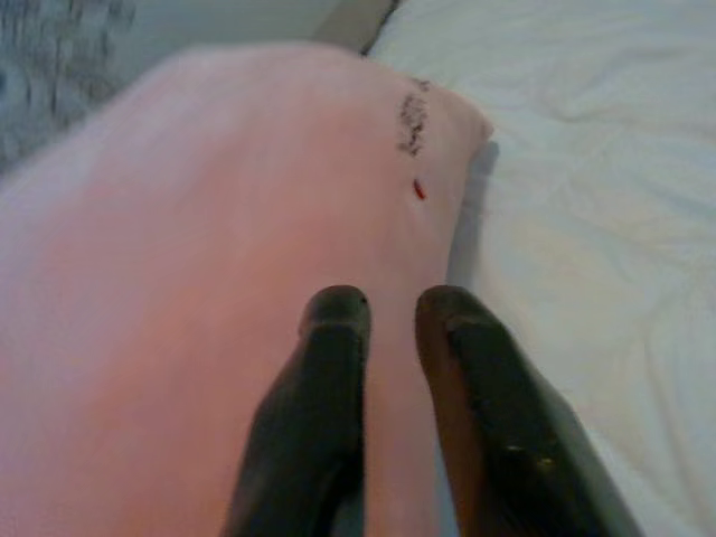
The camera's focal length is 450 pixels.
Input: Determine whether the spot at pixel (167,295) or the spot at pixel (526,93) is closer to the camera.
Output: spot at pixel (167,295)
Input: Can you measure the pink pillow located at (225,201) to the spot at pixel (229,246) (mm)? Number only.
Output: 23
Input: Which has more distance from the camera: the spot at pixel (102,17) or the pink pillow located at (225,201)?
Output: spot at pixel (102,17)
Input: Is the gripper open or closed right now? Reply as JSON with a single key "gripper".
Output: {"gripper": "open"}
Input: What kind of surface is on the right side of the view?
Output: It's a white, slightly wrinkled fabric surface that looks like a bed sheet.
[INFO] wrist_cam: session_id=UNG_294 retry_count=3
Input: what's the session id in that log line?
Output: UNG_294
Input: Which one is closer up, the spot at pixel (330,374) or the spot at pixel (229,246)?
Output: spot at pixel (330,374)
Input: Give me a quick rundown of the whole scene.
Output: Two dark gripper fingers reach in from the bottom of the frame. A big pink, cushion-like item with a dark printed mark and a small red mark near its far end fills much of the left side, next to wrinkled white fabric. There's a blurry grey patterned area at the top left.
